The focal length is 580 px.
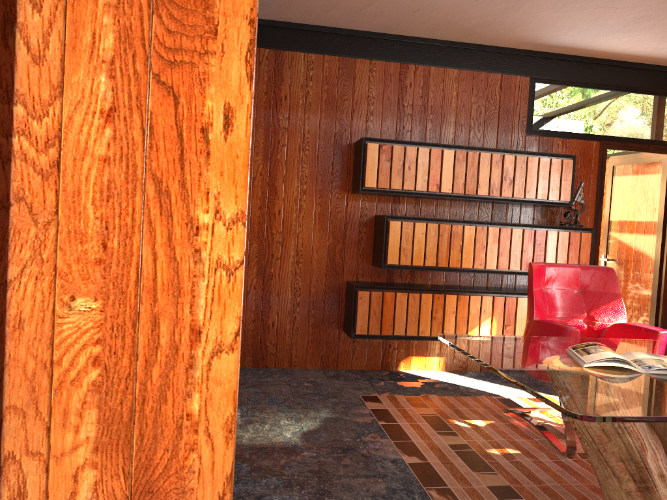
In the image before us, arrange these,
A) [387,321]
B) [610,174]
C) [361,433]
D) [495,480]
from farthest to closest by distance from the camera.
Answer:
[610,174] → [387,321] → [361,433] → [495,480]

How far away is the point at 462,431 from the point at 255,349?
5.71 ft

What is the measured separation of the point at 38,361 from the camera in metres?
0.84

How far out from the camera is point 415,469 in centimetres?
268

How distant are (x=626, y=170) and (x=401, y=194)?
2514 millimetres

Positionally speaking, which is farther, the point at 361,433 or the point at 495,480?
the point at 361,433

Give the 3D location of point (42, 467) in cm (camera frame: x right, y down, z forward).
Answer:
(-43, 32, 85)

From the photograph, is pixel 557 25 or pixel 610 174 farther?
pixel 610 174

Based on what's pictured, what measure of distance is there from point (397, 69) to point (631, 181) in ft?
8.20

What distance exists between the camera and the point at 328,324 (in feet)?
14.5

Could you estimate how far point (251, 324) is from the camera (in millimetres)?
4335

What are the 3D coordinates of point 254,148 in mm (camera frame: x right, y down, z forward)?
(-585, -749, 4271)

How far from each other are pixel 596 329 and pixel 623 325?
0.63ft

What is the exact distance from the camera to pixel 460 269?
4274 mm

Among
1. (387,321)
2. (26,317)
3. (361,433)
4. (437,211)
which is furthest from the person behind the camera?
(437,211)

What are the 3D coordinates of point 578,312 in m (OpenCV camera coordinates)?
(1.50, 0.38, 3.54)

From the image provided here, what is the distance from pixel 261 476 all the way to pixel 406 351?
7.30 ft

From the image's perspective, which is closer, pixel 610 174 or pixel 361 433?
pixel 361 433

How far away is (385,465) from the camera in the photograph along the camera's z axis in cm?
270

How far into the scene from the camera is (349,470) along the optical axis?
2628 mm

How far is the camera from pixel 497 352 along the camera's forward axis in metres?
2.33

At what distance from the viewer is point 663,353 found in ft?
8.25

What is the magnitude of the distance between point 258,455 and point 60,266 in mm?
2119
